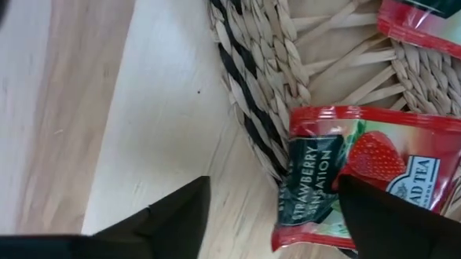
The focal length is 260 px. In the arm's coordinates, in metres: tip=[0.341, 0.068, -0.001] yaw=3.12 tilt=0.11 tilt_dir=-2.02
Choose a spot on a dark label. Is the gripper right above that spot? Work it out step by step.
Dark label: at (308, 196)
Where the gripper would land: (276, 188)
Offset right in the picture ≈ 0.013 m
Offset up in the picture ≈ -0.002 m
Picture right, in the arm's axes = (cos(yaw), sin(yaw)) = (cos(3.12), sin(3.12)) = (-1.000, 0.022)
Picture up, in the arm's axes = (-sin(yaw), cos(yaw)) = (-0.022, -1.000)
Move = offset right × picture right + offset up × picture up = 0.013 × (-1.000, 0.022) + (-0.002) × (-0.022, -1.000) = (-0.013, 0.002) m
Target = tip + move = (0.341, 0.068) + (-0.013, 0.002) = (0.328, 0.070) m
Length of the move = √((-0.013)² + 0.002²) = 0.013 m
Lined up (within 0.02 m)? 0.013 < 0.02, so yes
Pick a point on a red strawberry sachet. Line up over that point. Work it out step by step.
Red strawberry sachet: at (395, 148)
Where the gripper would land: (276, 188)
Offset right in the picture ≈ 0.048 m
Offset up in the picture ≈ 0.018 m
Picture right, in the arm's axes = (cos(yaw), sin(yaw)) = (cos(3.12), sin(3.12)) = (-1.000, 0.022)
Picture up, in the arm's axes = (-sin(yaw), cos(yaw)) = (-0.022, -1.000)
Move = offset right × picture right + offset up × picture up = 0.048 × (-1.000, 0.022) + 0.018 × (-0.022, -1.000) = (-0.048, -0.017) m
Target = tip + move = (0.341, 0.068) + (-0.048, -0.017) = (0.293, 0.051) m
Length of the move = √((-0.048)² + (-0.017)²) = 0.051 m
Already lined up (within 0.02 m)? 0.051 ≥ 0.02, so no
